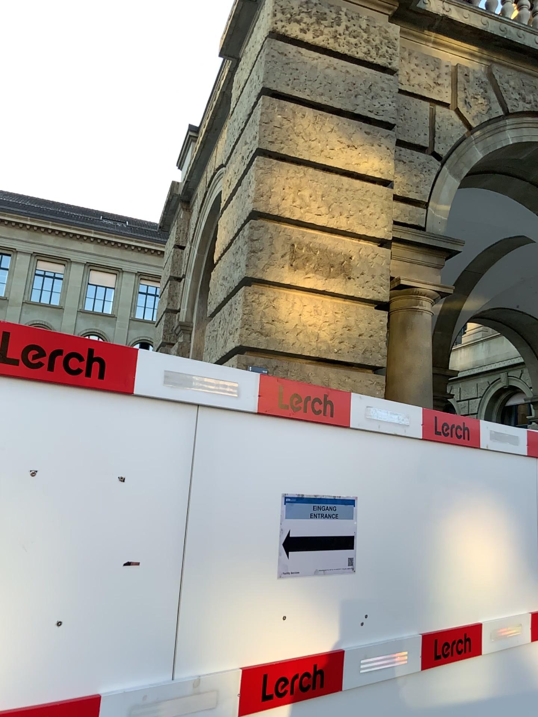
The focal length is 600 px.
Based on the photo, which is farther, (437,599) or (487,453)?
(487,453)

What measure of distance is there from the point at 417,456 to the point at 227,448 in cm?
111

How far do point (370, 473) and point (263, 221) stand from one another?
244 cm

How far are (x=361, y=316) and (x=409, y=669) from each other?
249 cm

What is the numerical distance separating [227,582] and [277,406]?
0.64 meters

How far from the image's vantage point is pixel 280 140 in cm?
455

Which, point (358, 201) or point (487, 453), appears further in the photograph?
point (358, 201)

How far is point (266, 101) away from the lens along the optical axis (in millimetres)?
4621

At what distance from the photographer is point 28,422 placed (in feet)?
5.39

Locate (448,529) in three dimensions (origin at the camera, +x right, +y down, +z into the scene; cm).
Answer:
(88, 87, 290)

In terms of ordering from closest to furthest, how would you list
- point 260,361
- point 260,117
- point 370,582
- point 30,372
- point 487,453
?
1. point 30,372
2. point 370,582
3. point 487,453
4. point 260,361
5. point 260,117

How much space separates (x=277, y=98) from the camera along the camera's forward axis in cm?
465

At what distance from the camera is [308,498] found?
2301 millimetres

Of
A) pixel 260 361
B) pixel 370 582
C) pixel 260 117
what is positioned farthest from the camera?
pixel 260 117

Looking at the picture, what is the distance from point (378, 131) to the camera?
483cm

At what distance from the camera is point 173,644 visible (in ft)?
6.10

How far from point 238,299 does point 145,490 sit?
2.54 metres

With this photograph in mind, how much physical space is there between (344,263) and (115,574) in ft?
10.5

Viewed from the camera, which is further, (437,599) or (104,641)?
(437,599)

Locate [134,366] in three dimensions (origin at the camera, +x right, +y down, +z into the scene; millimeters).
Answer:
(-416, 50, 1861)

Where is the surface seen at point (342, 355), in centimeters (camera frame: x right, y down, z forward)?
(54, 4, 433)

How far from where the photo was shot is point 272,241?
4.38 metres

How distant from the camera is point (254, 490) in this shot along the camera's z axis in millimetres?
2148
